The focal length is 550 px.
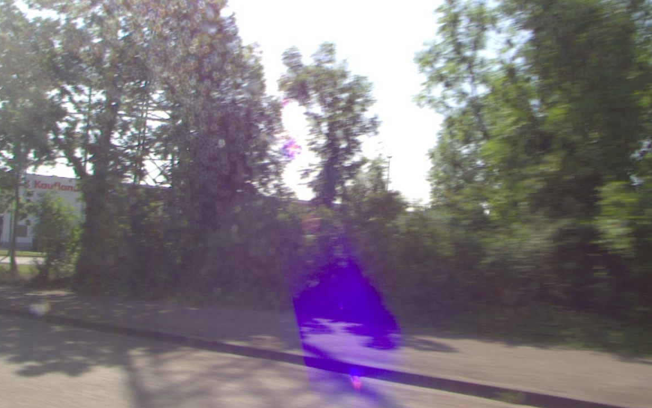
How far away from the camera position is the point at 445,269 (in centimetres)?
829

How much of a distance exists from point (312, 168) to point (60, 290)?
7.03 meters

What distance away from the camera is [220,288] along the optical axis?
11.0 m

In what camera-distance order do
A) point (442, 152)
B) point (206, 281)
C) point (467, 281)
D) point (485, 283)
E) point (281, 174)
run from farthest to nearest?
point (442, 152) > point (281, 174) > point (206, 281) > point (467, 281) > point (485, 283)

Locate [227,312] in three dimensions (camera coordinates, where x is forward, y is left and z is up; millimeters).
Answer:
(9778, 1767, -1864)

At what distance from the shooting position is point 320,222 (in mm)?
9951

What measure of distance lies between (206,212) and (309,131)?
2.89 m

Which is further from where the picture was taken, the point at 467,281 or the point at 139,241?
the point at 139,241

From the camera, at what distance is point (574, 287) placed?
744 cm

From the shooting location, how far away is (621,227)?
7.04m

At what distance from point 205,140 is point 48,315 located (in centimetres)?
483

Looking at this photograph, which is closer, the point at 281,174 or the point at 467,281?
the point at 467,281

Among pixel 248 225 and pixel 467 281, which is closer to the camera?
pixel 467 281

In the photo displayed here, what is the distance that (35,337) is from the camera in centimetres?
788

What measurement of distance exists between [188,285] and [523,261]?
6.93m

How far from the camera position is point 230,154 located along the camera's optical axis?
470 inches

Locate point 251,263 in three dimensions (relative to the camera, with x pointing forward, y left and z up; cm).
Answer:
(1065, 145, -112)

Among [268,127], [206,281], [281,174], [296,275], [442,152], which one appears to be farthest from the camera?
[442,152]

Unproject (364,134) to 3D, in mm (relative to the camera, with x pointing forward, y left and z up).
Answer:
(11348, -767, 1358)

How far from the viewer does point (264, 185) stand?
13.7m

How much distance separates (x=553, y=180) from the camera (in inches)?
314

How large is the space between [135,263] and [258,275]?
359cm

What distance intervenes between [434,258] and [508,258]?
1.07 m
